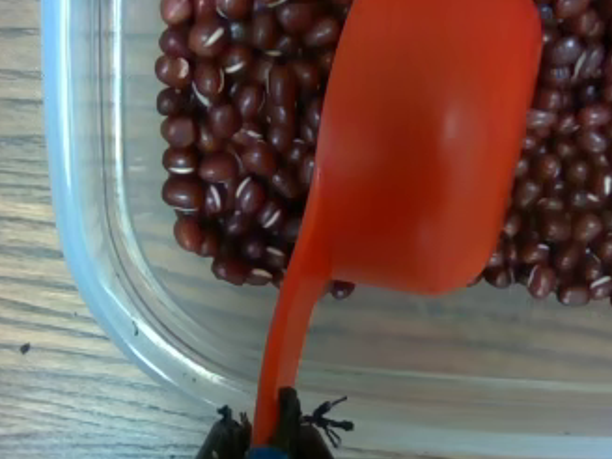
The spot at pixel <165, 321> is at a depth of 6.8 in.
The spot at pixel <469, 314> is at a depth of 6.8 in.
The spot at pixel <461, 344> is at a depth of 6.9 in.
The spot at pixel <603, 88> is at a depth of 4.8 in.
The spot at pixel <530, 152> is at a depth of 5.0 in.
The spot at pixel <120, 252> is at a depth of 6.5 in.
